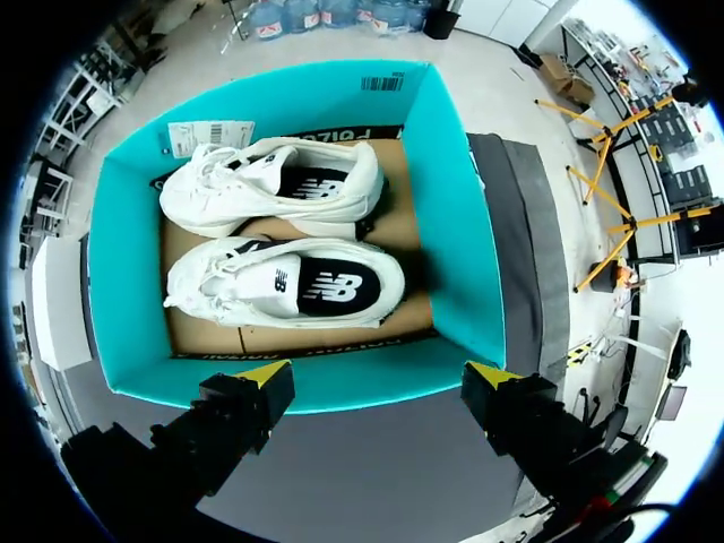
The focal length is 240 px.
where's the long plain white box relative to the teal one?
The white box is next to the teal box, on its left side.

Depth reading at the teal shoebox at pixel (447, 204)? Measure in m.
0.208 metres.

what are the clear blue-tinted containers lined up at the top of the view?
large water bottles

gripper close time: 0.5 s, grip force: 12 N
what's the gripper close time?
0.5 s

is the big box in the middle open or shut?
open

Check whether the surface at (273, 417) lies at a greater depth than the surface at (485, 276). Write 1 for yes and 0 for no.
0

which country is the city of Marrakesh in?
Morocco

